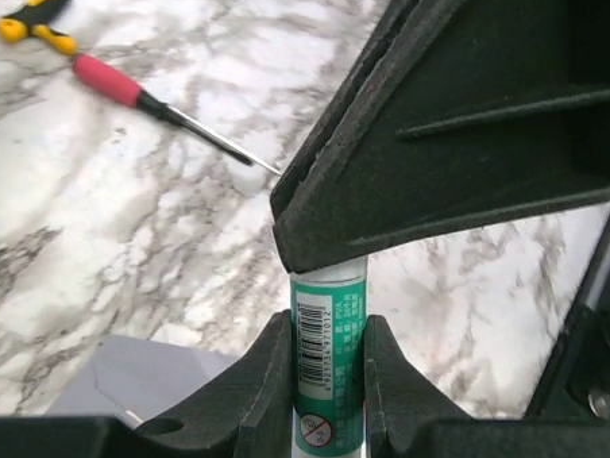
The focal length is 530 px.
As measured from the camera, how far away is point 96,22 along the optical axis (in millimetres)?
509

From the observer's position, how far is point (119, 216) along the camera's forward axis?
1.369 feet

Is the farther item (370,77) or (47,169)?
(47,169)

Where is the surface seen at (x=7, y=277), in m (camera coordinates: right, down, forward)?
(-0.198, 0.033, 0.371)

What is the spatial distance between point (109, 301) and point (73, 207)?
8.0 centimetres

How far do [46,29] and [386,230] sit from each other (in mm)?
451

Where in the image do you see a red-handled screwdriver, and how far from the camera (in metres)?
(109, 72), 0.458 metres

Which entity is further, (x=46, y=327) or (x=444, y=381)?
(x=444, y=381)

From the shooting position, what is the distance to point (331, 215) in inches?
4.63

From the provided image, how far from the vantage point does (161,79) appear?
0.499 m

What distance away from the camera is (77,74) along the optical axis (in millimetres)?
460

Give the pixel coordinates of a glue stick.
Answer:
[328, 362]

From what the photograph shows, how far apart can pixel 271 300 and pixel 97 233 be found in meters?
0.138

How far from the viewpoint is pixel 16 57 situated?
0.462m

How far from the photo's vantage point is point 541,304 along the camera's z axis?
51.0 cm

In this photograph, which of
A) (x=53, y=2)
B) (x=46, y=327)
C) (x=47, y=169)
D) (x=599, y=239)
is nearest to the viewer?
(x=46, y=327)

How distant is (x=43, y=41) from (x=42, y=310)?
245mm

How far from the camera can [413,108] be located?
11.2cm

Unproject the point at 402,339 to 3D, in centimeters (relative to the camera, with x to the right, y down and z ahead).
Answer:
(8.3, 9.4, 43.9)
